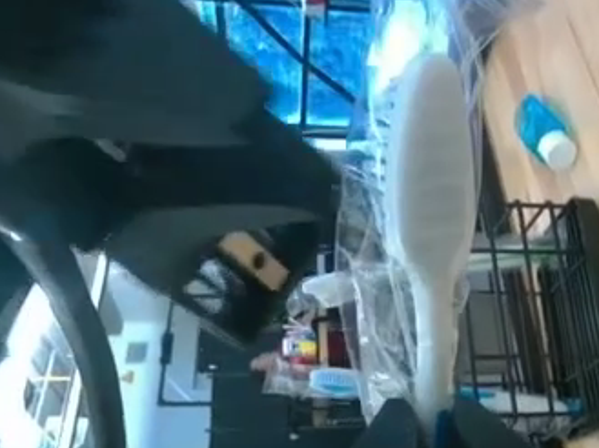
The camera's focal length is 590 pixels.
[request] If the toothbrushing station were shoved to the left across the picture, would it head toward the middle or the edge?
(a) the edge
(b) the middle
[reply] b
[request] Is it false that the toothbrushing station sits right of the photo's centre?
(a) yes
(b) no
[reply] b
